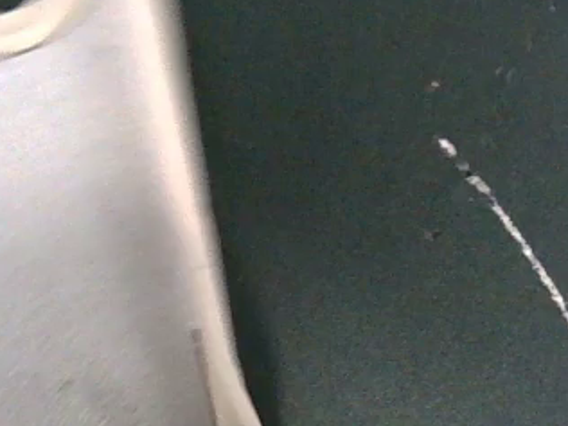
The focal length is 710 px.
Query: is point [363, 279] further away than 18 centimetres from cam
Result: no
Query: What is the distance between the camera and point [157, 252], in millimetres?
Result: Depth: 87 millimetres.
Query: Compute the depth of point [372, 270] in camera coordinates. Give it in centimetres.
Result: It's about 10.1 centimetres away.
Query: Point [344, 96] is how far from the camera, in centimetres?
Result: Roughly 9.5 centimetres.
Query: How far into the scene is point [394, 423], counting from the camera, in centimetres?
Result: Roughly 10.7 centimetres from the viewpoint.
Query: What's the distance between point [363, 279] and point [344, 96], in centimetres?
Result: Somewhere around 2.6 centimetres.
